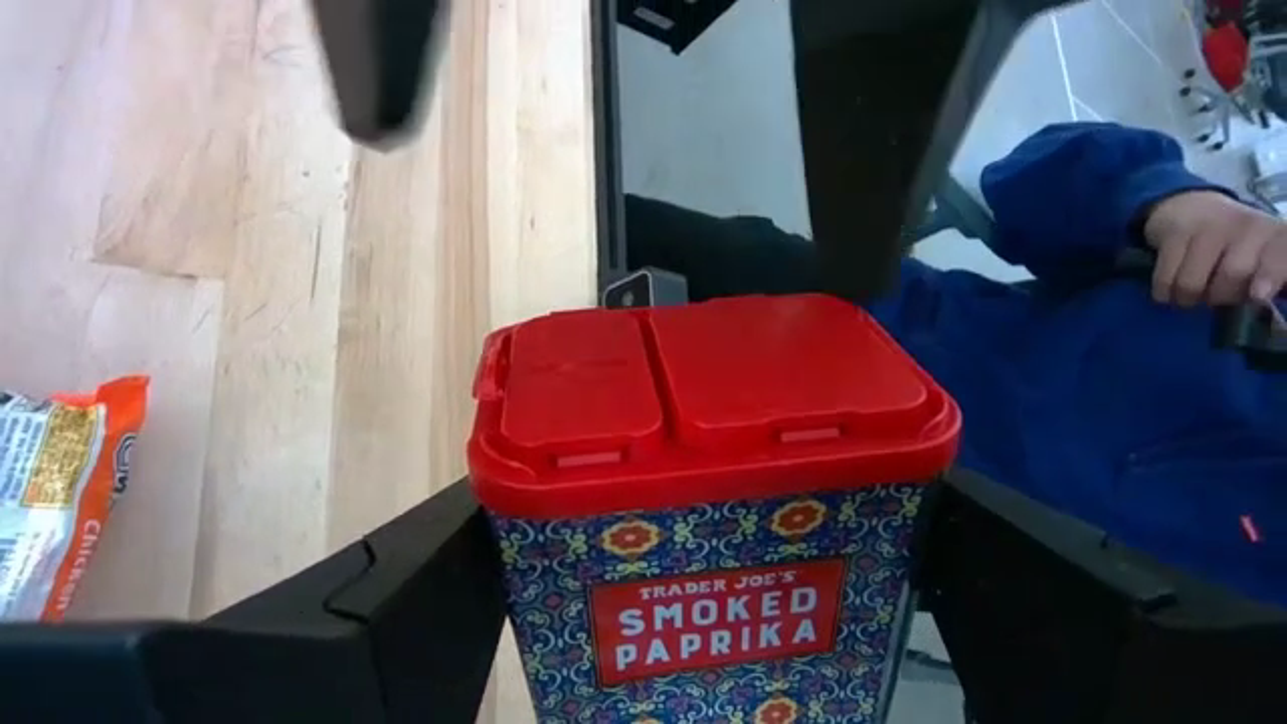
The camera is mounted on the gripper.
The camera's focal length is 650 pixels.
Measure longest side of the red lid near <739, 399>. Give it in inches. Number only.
2.5

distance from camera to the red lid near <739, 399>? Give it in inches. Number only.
3.4

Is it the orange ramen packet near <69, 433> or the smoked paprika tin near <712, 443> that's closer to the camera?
smoked paprika tin

